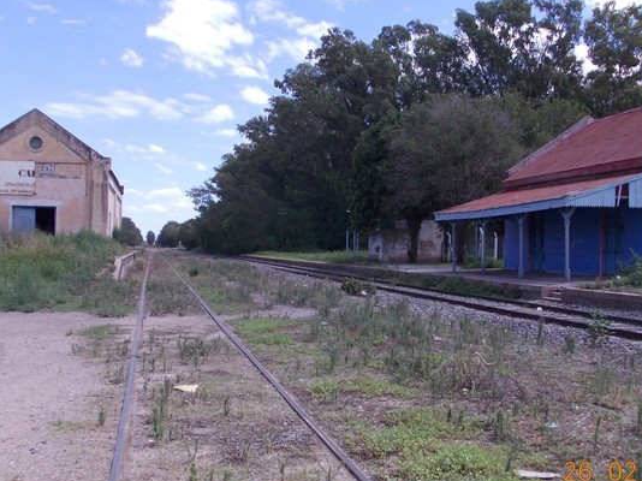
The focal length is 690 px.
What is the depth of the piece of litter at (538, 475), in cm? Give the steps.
Edge pixels: (515, 473), (560, 476)
Real size ≈ 32.8 cm
Size in pixels = √((560 − 515)² + (476 − 473)²) = 45 px
Depth = focal length × real size ÷ size in pixels = 690 × 32.8 ÷ 45 = 502.9 cm
